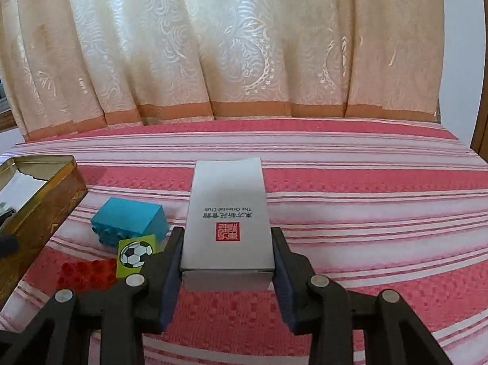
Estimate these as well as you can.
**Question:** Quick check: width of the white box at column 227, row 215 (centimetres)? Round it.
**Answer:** 4 cm

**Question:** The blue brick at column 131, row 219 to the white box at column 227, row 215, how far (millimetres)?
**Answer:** 120 mm

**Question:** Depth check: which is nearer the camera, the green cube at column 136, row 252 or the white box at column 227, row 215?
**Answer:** the white box

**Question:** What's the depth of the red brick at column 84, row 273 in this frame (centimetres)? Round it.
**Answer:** 16 cm

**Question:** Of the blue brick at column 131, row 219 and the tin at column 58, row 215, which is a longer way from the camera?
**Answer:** the tin

